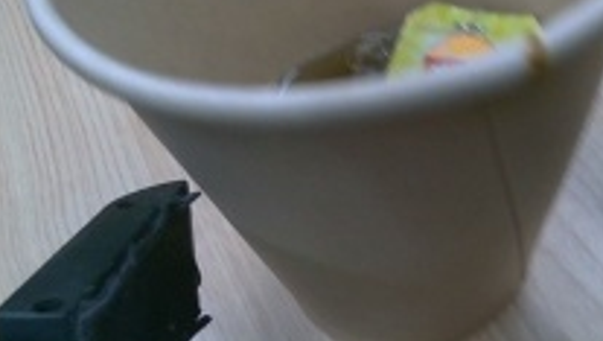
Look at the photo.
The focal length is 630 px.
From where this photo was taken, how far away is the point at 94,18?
Around 83 mm.
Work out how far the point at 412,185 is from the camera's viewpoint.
Estimated at 64 mm.
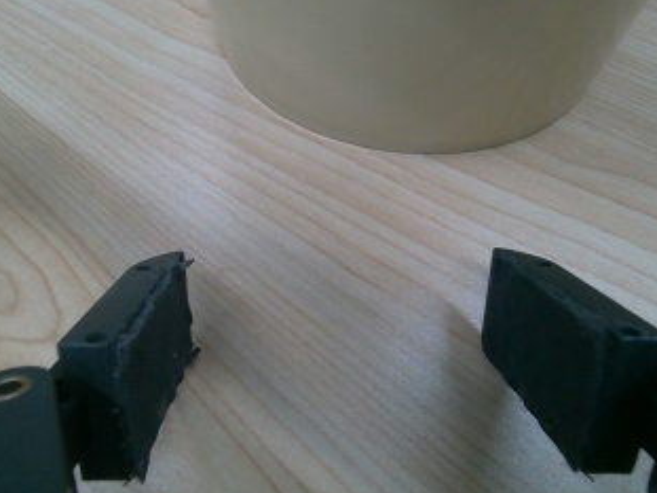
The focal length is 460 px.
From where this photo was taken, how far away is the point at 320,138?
Around 137 mm.
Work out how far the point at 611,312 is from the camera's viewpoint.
Estimated at 69 mm.
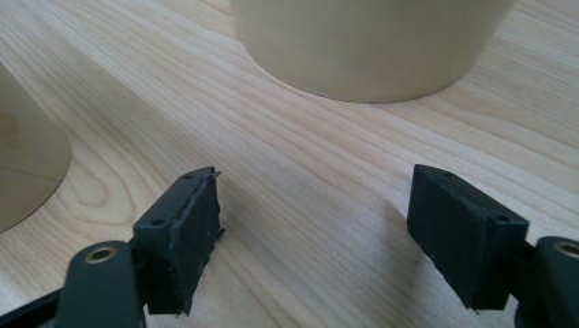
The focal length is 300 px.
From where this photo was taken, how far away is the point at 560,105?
Around 133 mm.
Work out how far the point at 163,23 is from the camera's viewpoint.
Estimated at 162 mm.
